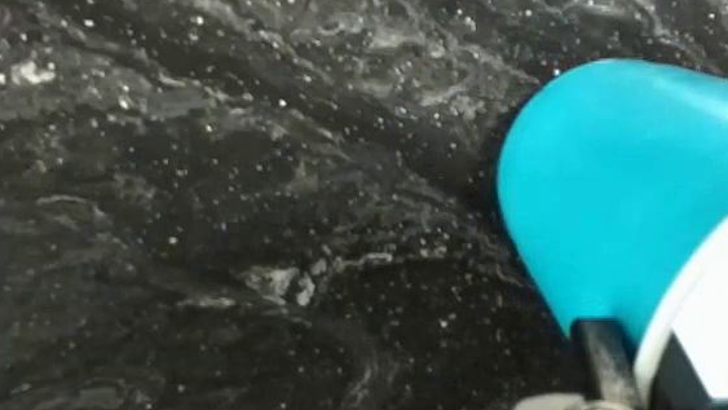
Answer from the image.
Estimate the distance from the camera to the surface at [581, 267]. I need it in inches. Reply in plain English. The camera is 7.2 inches from the surface at [581, 267].
The surface at [426, 71] is how far from the camera in inches? Reply in plain English. Close to 10.8 inches.
How far back from the lens is the surface at [206, 396] in inches? Reply in plain English. It's roughly 12.3 inches from the lens.
From where this photo was taken, how far away is the surface at [594, 62] in inches? Reply in plain English. Its depth is about 10.6 inches.
Kindly provide the distance between the surface at [656, 142] and the surface at [39, 180]. I need it in inches. Reply in plain English. That's roughly 7.2 inches.
Is the camera more than 10 inches away from the surface at [683, 164]? No.
